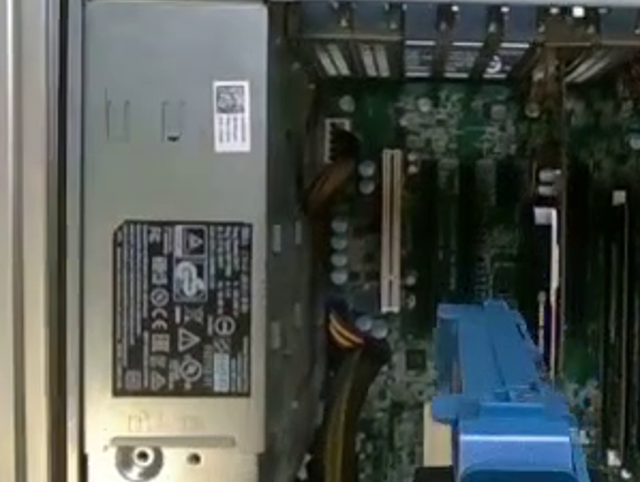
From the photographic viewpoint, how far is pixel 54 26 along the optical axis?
495 mm

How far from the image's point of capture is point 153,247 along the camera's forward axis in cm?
31.8

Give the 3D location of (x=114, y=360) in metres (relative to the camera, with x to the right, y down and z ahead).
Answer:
(-0.074, 0.044, 0.321)

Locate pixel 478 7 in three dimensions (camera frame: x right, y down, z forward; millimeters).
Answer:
(59, -88, 310)

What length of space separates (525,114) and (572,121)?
2.6 centimetres

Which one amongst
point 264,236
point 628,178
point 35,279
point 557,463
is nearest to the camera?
point 557,463

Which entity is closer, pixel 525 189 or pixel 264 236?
pixel 264 236

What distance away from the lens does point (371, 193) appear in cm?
45.2

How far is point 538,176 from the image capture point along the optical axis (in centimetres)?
39.8

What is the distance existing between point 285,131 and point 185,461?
0.13 meters

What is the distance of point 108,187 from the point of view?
0.32 meters

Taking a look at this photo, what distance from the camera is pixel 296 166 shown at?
375 mm

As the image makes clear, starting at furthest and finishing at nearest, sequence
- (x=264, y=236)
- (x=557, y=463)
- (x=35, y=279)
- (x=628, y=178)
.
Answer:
(x=35, y=279)
(x=628, y=178)
(x=264, y=236)
(x=557, y=463)

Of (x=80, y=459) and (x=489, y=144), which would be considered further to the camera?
(x=489, y=144)

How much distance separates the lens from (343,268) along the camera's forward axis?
0.46 m

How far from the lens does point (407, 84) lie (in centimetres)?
45.5

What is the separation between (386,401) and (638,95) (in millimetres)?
217

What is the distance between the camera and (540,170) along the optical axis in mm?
392

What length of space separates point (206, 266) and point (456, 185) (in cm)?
18.2

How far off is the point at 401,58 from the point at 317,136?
6.2cm

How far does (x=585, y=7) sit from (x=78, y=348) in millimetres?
223

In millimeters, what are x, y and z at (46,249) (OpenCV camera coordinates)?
(-152, 5, 501)
